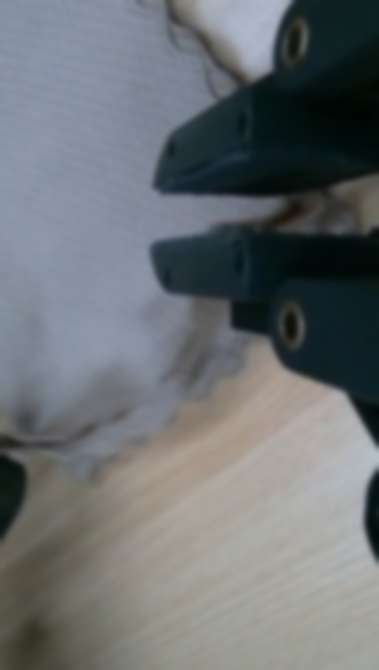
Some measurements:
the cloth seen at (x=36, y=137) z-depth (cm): 15.6
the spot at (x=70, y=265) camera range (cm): 16.4
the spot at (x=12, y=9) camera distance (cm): 14.5
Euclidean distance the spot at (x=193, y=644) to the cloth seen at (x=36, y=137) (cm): 15.6
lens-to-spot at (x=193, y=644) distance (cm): 18.6
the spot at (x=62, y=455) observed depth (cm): 18.3
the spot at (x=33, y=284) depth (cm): 17.3
